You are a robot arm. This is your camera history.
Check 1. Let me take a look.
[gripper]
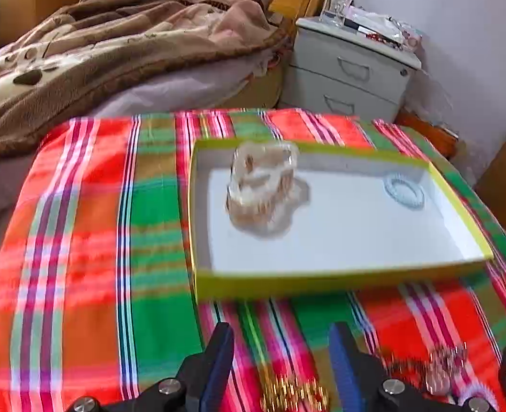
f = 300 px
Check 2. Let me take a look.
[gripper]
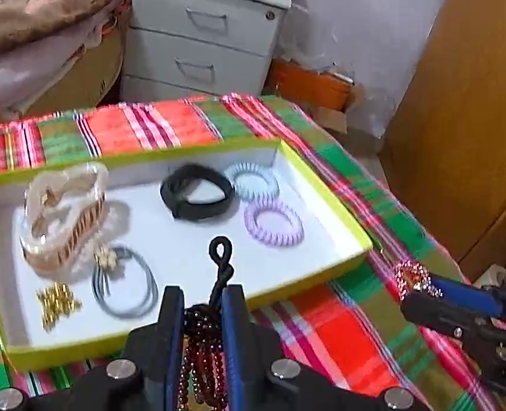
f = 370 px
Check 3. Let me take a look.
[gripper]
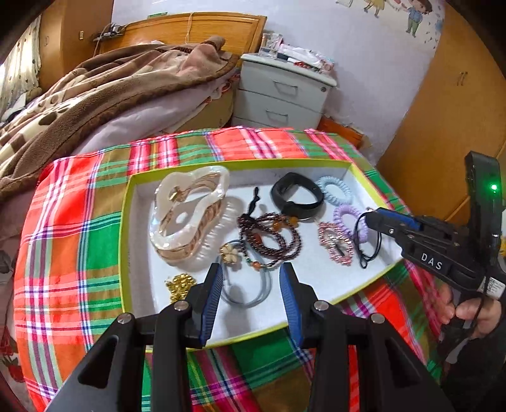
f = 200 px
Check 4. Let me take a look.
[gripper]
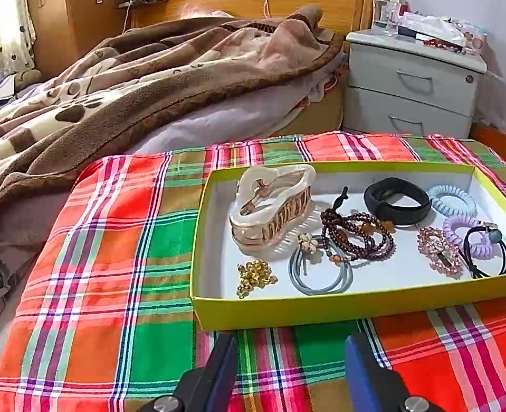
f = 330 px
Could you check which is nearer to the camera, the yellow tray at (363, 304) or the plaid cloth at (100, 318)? yellow tray
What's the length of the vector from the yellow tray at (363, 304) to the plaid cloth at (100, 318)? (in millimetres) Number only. 187
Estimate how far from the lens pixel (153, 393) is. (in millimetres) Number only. 164
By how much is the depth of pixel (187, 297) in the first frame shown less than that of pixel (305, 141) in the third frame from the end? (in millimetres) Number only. 264
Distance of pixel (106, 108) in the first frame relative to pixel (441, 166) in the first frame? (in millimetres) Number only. 541
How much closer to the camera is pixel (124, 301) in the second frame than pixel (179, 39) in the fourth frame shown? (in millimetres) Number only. 963
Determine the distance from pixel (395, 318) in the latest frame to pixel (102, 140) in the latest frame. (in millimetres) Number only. 500
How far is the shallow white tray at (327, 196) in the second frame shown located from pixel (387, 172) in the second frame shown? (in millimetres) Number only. 1219
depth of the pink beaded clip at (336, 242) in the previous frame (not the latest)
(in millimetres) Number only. 188
